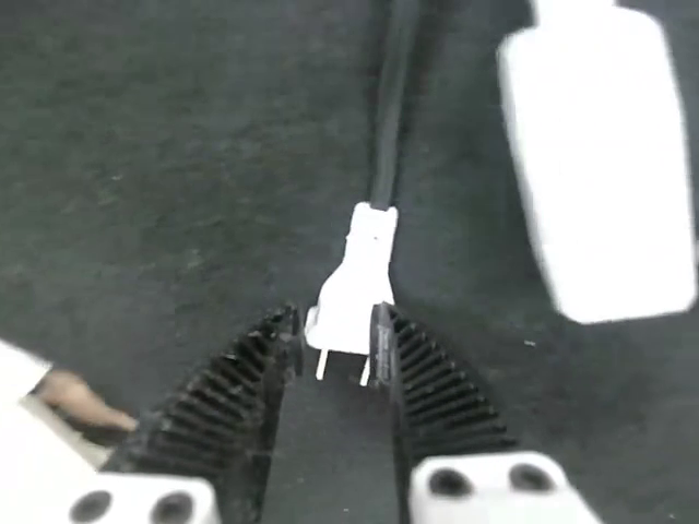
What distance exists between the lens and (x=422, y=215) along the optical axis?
0.116 metres

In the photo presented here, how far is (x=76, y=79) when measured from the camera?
0.112 m

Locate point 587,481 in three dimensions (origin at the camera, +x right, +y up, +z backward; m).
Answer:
(0.075, -0.070, -0.153)

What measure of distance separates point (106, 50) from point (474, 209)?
8.8cm

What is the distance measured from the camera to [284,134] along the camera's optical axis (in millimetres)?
111

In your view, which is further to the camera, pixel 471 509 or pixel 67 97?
pixel 67 97

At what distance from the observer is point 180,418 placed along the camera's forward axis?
0.091m

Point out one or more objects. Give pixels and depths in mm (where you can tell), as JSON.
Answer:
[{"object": "black cord", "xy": [392, 98]}, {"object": "white outlet block", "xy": [595, 153]}, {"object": "white plug", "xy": [350, 305], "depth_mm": 128}]

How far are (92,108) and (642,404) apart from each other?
0.158 meters

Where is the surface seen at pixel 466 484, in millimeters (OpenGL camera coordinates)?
(19, -35, -77)

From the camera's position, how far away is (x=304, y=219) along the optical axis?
0.397 feet

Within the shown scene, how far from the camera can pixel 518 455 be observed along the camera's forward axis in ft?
0.264

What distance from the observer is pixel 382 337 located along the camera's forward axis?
0.378ft

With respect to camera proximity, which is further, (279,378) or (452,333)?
(452,333)

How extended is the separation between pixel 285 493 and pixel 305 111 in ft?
0.459

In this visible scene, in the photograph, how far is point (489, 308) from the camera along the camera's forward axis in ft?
0.412

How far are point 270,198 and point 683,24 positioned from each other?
0.089 m
